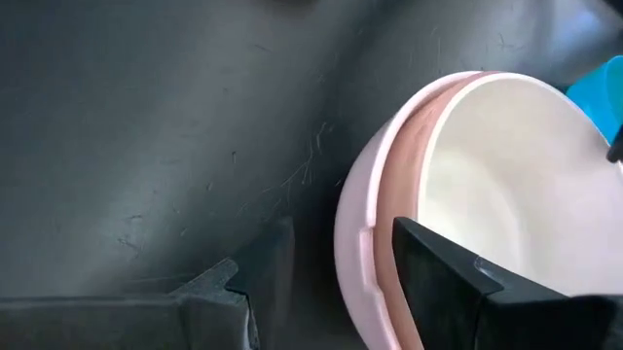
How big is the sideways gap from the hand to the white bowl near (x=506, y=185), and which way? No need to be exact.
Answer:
Right 0.12 m.
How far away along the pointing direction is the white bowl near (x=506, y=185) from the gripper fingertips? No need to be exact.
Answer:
Approximately 0.10 m.
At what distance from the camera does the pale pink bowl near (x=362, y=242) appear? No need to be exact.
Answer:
Approximately 0.12 m.
